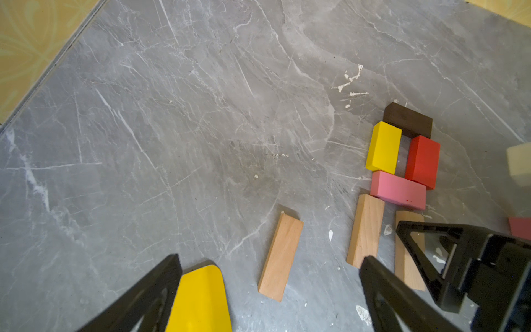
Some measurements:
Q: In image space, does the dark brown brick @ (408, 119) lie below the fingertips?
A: No
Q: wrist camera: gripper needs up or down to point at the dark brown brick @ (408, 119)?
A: Up
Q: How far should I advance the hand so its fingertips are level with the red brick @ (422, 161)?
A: About 5.8 inches
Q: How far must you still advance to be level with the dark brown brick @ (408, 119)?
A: About 7.1 inches
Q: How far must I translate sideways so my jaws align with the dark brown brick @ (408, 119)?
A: Right 7.4 inches
